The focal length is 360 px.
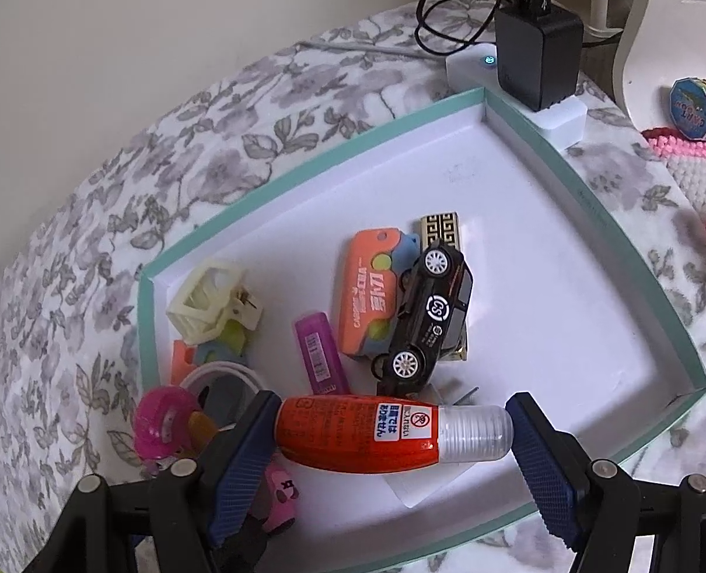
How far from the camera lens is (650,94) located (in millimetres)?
193

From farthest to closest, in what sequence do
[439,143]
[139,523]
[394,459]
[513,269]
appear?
[439,143] → [513,269] → [394,459] → [139,523]

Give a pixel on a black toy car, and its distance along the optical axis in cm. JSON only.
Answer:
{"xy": [430, 313], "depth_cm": 14.1}

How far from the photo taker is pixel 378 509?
0.517 ft

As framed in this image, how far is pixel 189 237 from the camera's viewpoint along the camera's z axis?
24.5 cm

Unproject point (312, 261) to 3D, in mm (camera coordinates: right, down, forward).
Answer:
(-26, -16, 230)

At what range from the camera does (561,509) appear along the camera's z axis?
0.06m

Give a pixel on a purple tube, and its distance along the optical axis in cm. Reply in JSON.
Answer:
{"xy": [320, 355], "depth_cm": 18.9}

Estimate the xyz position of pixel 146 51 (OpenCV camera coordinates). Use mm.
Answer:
(-297, -327, 359)

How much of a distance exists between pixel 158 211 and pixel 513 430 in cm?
35.9

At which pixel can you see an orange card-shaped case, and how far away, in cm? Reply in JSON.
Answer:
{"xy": [372, 296], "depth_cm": 18.1}

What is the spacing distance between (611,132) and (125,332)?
0.43m

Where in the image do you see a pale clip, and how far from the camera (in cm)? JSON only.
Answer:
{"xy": [209, 308], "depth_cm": 19.9}

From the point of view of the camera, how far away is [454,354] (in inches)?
6.71

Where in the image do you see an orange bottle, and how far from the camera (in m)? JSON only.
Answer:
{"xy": [360, 436], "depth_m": 0.098}

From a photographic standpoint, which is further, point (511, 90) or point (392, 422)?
point (511, 90)

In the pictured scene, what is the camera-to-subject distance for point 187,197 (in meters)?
0.31

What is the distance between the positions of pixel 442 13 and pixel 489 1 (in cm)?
7.0

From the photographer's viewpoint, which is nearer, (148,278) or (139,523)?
(139,523)

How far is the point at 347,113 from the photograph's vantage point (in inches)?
11.08

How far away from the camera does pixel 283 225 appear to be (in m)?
0.25

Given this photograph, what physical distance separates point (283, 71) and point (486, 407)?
0.40 metres
